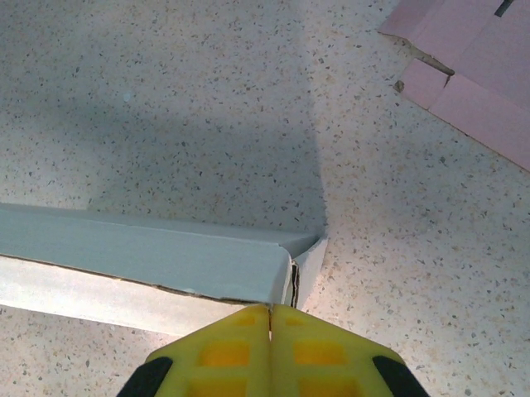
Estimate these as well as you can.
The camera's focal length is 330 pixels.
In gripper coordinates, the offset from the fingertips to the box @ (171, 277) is 3 centimeters to the left, 0 centimeters up and 1 centimeter forward.
